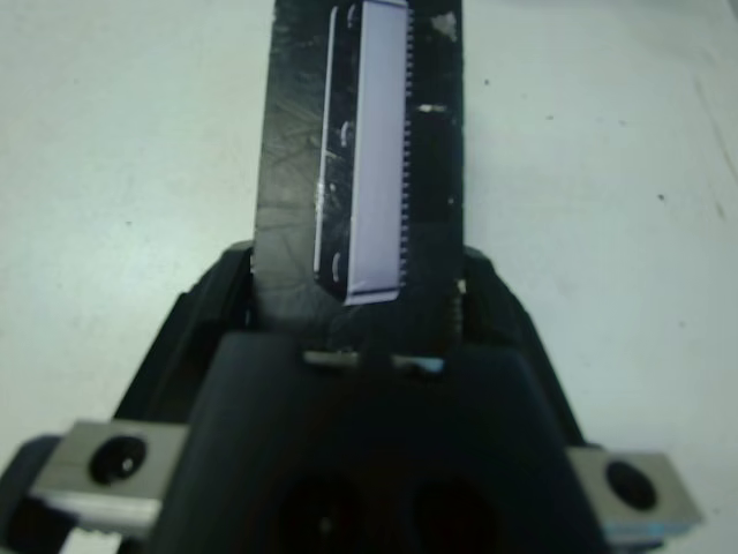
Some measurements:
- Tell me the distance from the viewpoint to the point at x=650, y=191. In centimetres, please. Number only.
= 14.8
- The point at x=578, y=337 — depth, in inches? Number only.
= 5.1
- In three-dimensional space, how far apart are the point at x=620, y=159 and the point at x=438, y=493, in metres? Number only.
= 0.173
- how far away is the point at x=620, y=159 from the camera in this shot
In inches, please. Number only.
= 5.9
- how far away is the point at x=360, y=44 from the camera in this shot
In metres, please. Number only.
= 0.100
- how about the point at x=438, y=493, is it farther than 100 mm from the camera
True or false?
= False.
